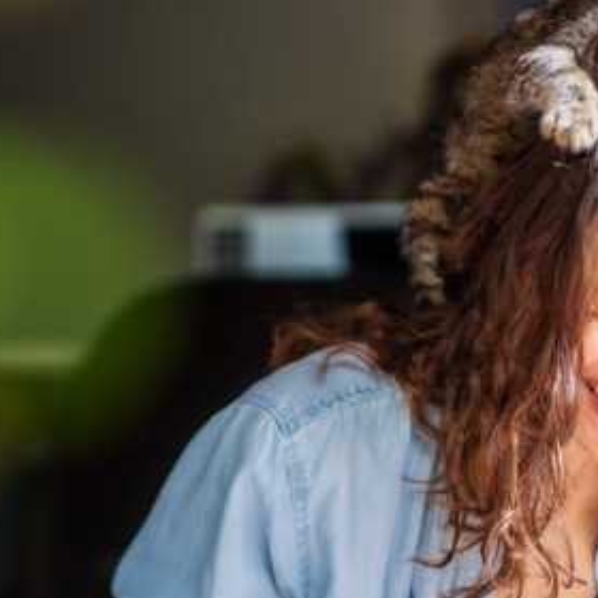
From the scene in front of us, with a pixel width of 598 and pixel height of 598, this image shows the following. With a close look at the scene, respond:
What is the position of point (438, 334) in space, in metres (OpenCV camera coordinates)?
(0.09, 0.02, 1.27)

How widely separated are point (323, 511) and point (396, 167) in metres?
2.89

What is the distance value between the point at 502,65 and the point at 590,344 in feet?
0.98

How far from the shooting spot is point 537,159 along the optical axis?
1.22 m

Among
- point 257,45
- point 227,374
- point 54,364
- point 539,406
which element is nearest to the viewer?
point 539,406

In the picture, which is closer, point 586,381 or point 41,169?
point 586,381

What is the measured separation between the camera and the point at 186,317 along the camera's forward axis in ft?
6.86

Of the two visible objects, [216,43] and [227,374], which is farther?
[216,43]

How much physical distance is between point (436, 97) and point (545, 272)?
2.53m

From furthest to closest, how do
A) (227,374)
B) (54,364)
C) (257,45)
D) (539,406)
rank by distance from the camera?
1. (257,45)
2. (54,364)
3. (227,374)
4. (539,406)

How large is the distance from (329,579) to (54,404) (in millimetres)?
1601

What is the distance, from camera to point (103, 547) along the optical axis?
218 cm

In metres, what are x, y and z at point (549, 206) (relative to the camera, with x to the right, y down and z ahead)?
(0.16, -0.06, 1.20)

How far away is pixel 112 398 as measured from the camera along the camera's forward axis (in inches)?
89.6

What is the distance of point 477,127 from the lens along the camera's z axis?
4.54ft

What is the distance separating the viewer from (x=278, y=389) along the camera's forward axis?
4.02 feet

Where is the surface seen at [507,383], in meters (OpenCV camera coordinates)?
(0.13, 0.05, 1.20)

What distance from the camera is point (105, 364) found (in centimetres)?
227

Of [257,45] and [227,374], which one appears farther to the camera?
[257,45]

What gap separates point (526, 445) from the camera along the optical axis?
121 centimetres

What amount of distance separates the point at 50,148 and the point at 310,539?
3.52m

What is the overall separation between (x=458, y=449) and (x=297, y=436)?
0.34 ft

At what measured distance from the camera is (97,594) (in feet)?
7.22
